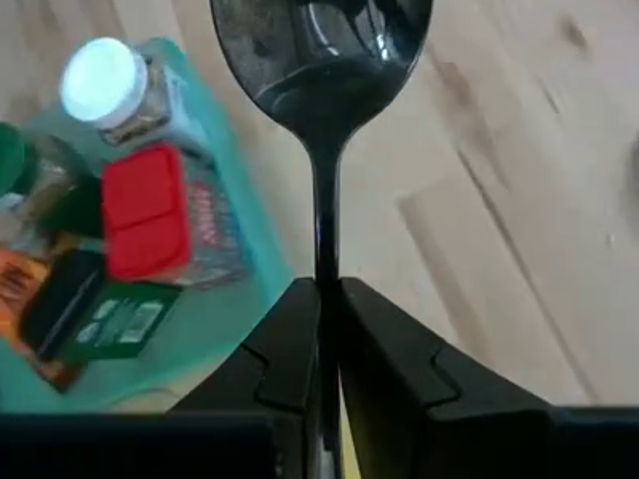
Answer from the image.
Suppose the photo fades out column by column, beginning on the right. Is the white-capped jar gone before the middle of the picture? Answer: No.
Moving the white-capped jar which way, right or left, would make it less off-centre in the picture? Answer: Right.
